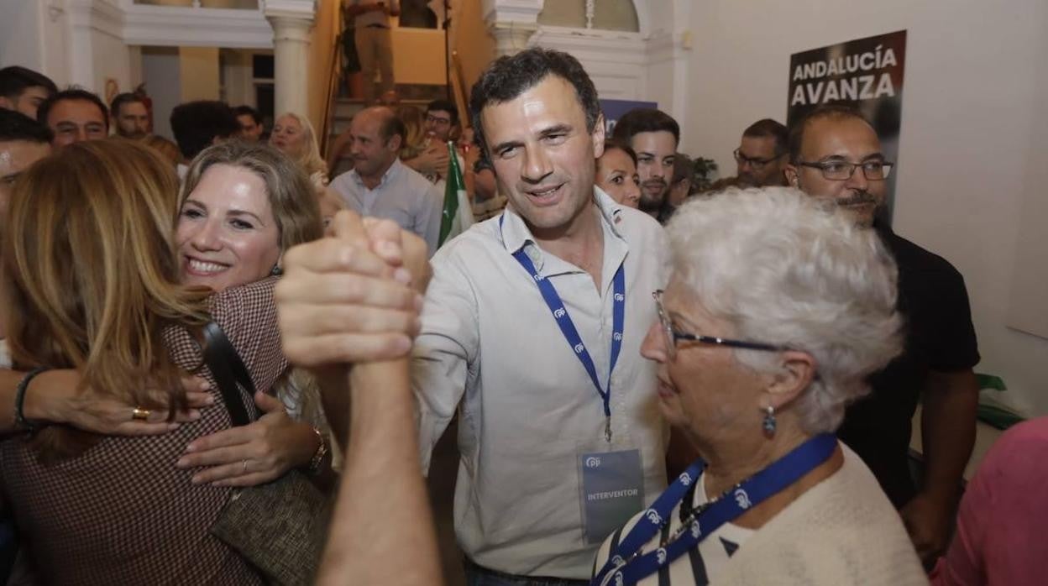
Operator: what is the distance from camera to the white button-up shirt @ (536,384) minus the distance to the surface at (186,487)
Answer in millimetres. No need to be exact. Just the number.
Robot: 198
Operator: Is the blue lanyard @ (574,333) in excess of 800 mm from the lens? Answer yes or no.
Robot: Yes
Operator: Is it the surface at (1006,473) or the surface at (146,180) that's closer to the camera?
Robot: surface at (1006,473)
